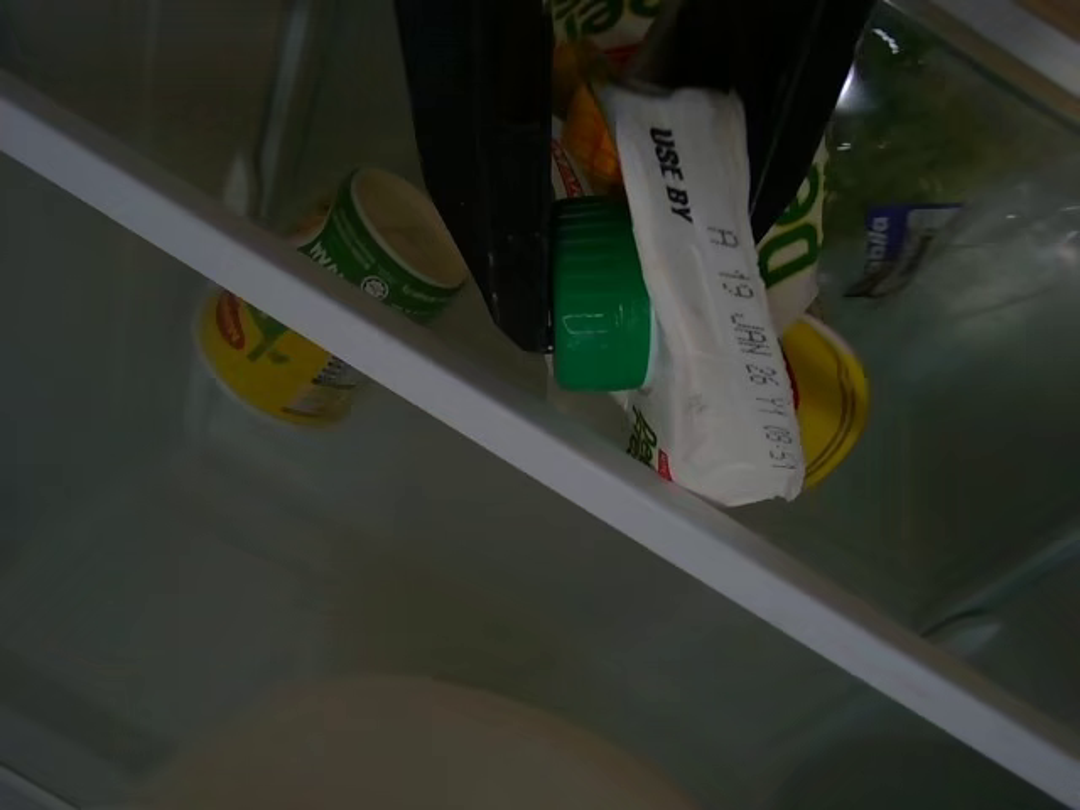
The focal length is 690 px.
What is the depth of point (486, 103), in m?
0.067
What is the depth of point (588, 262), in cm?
8.3
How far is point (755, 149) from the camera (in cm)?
7.4
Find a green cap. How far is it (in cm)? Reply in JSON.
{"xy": [601, 296], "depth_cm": 8.3}
